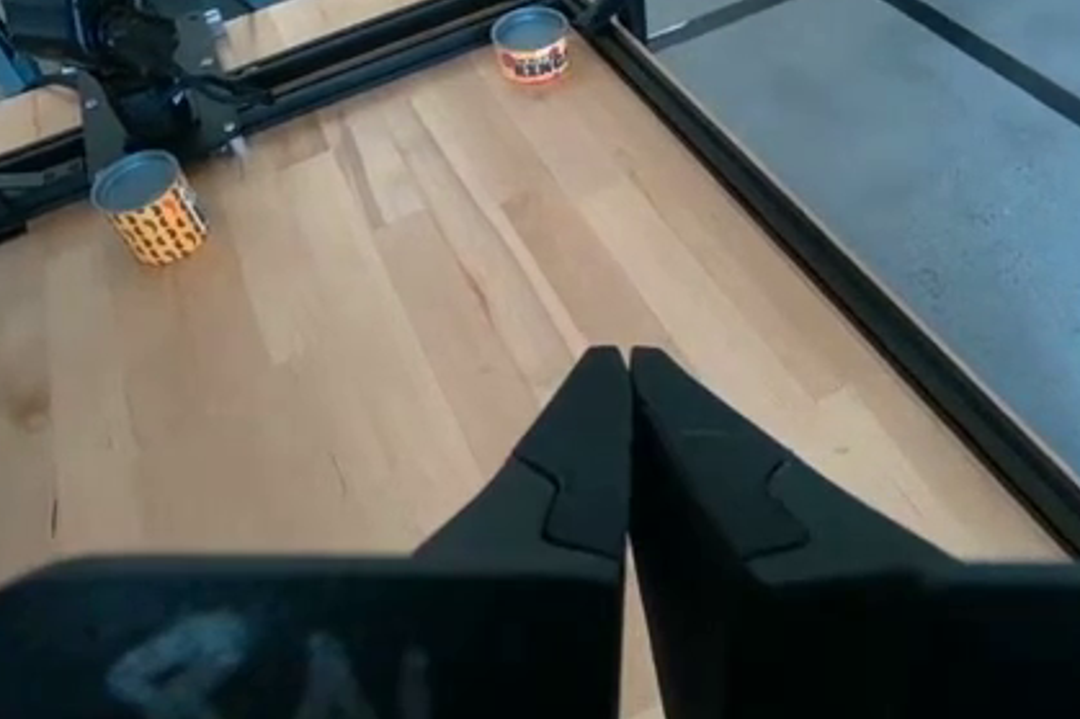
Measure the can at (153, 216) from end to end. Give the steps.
True size ≈ 8.6 cm
Opposite edges: (122, 158), (177, 260)
Size in pixels = √((177 - 122)² + (260 - 158)²) = 116 px
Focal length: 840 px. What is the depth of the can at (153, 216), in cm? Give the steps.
Depth = focal length × true size / size in pixels = 840 × 8.6 / 116 = 62.3 cm
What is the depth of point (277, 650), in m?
0.034
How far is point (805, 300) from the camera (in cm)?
52.7
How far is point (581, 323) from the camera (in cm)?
53.9
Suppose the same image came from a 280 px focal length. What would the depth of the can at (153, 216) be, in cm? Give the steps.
Depth = focal length × true size / size in pixels = 280 × 8.6 / 116 = 20.8 cm
